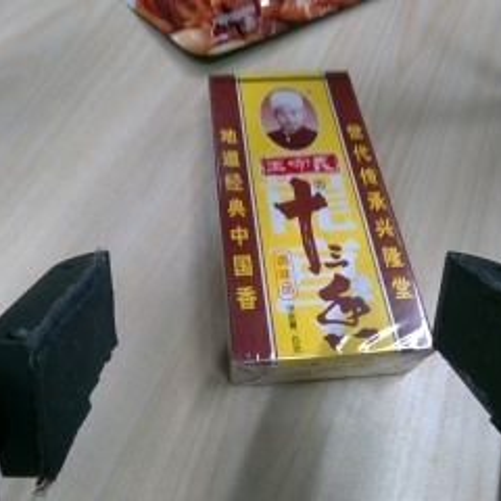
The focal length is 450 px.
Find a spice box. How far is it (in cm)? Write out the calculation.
Location: (316, 224)
Edges: (221, 231), (394, 218)
Span in pixels = √((394 - 221)² + (231 - 218)²) = 173 px
True span ≈ 5.7 cm
Distance = focal length × true span / span in pixels = 450 × 5.7 / 173 = 14.8 cm
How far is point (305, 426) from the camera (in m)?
0.14
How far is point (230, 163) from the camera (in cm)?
15.8
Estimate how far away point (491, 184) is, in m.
0.19
